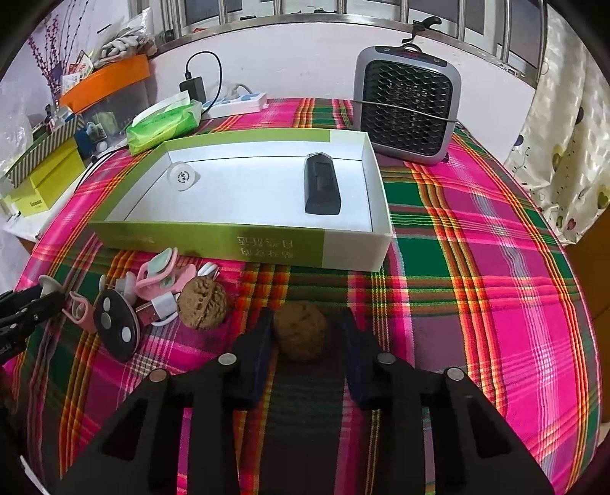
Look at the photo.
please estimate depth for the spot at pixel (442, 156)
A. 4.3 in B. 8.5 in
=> B
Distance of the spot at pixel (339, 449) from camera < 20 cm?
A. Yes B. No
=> A
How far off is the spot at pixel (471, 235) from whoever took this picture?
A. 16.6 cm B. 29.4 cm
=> A
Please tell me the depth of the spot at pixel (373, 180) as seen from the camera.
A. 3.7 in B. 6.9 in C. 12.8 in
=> B
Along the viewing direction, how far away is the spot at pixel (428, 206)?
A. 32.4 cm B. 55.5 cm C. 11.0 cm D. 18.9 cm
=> D
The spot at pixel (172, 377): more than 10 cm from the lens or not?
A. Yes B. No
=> B
